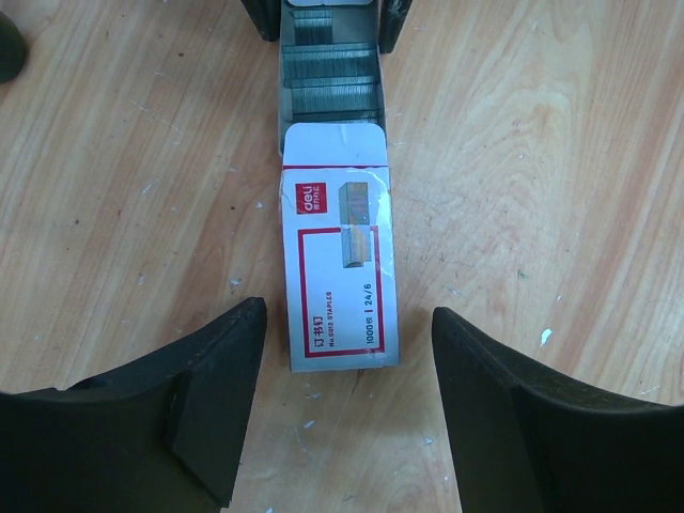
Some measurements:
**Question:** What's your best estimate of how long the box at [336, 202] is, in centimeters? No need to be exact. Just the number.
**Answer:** 8

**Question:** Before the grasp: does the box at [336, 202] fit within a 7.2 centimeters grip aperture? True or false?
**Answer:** True

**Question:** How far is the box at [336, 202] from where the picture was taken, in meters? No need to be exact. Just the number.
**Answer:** 0.14

